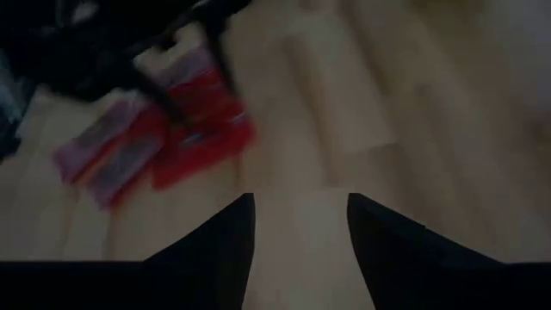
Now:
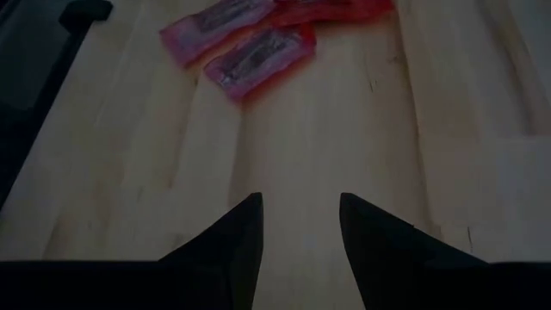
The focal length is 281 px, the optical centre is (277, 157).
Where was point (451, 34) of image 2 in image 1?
[272, 107]
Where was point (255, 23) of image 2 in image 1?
[124, 132]
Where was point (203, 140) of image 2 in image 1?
[78, 250]
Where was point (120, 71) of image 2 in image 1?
[20, 198]
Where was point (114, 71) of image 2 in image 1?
[16, 199]
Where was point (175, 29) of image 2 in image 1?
[65, 151]
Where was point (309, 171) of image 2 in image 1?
hidden
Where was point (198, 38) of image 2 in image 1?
[81, 155]
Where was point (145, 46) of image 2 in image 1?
[42, 171]
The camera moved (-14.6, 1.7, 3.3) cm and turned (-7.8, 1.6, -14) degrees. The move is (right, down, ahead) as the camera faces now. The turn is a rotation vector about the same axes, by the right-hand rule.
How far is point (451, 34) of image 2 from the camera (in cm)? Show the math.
Same point in image 1: (272, 107)
Lens distortion: small
With the camera's turn undone = (272, 107) rotated by (7.8, -1.6, 14) degrees = (281, 66)
Parallax in x = 281 - 451 = -170 px
Pixels from centre = 281 - 277 = 4 px
Depth = (focal length * move right - pixels from centre * move ahead) / parallax = (281 * (-14.6) - 4 * 3.3) / (-170) = (-4102.6 - 13.2) / (-170) = -4115.8 / (-170) = 24.2 cm
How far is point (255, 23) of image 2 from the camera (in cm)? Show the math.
Same point in image 1: (124, 132)
Lens distortion: small
With the camera's turn undone = (124, 132) rotated by (7.8, -1.6, 14) degrees = (125, 53)
Parallax in x = 125 - 255 = -130 px
Pixels from centre = 125 - 277 = -152 px
Depth = (focal length * move right - pixels from centre * move ahead) / parallax = (281 * (-14.6) - (-152) * 3.3) / (-130) = (-4102.6 - (-501.6)) / (-130) = -3601 / (-130) = 27.7 cm
